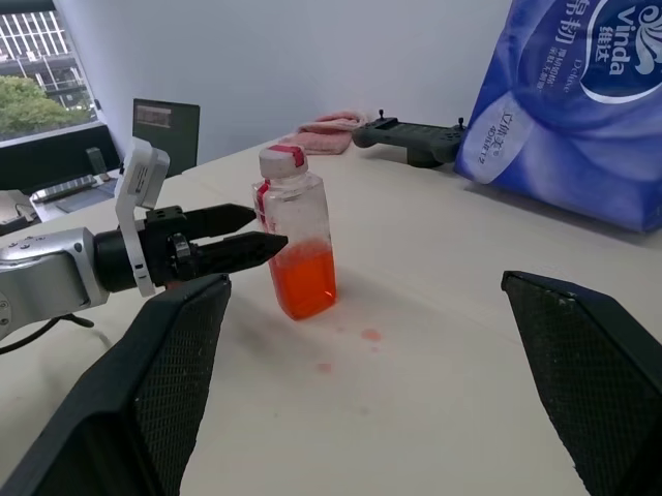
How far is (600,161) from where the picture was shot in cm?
45.0

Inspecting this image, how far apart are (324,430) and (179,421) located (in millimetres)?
242

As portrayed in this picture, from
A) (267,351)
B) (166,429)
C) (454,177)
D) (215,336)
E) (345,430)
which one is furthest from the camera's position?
(454,177)

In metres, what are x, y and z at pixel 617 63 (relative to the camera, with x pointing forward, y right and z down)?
(0.447, 0.324, -0.205)

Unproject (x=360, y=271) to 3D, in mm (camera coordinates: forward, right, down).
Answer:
(459, 40, 26)

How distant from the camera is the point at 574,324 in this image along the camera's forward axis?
0.075 meters

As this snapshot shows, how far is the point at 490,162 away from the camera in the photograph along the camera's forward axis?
0.545 m

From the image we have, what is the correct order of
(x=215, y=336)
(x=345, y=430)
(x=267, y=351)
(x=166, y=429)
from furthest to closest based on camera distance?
1. (x=267, y=351)
2. (x=345, y=430)
3. (x=215, y=336)
4. (x=166, y=429)

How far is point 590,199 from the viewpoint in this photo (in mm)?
456

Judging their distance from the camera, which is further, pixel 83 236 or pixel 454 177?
pixel 454 177

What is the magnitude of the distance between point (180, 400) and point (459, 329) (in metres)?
0.331

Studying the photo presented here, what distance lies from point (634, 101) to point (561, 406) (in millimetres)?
492

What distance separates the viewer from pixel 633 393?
61 mm

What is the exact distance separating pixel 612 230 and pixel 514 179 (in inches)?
4.98

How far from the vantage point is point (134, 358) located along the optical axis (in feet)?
0.208

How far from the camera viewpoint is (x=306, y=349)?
36.0 cm

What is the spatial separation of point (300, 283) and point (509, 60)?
1.374 ft

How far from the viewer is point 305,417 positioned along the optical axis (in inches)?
11.79

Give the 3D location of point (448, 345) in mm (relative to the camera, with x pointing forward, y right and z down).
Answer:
(349, 106, 84)

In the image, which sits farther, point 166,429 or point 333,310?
point 333,310

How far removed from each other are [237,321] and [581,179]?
16.31 inches

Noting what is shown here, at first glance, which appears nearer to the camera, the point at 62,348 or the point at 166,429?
the point at 166,429

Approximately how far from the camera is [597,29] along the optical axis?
0.464 m
